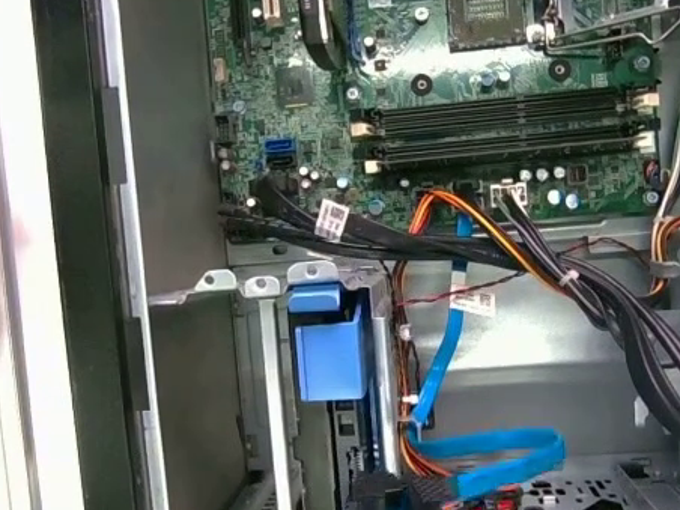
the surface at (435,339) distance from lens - 14 in
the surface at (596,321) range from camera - 11 in
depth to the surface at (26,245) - 16 in
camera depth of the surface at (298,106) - 14 in
